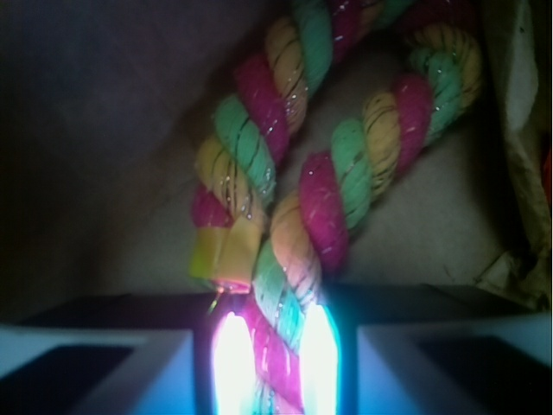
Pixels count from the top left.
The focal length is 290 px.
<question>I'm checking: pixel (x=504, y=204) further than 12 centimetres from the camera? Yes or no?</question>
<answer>no</answer>
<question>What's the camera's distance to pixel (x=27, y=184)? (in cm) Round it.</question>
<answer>approximately 6 centimetres</answer>
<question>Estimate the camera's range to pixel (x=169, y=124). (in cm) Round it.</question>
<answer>approximately 7 centimetres</answer>
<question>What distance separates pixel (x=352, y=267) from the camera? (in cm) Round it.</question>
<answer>approximately 7 centimetres</answer>
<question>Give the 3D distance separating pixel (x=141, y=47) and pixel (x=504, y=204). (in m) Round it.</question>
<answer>approximately 0.10 metres</answer>
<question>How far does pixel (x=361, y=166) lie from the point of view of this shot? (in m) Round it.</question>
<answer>approximately 0.06 metres</answer>
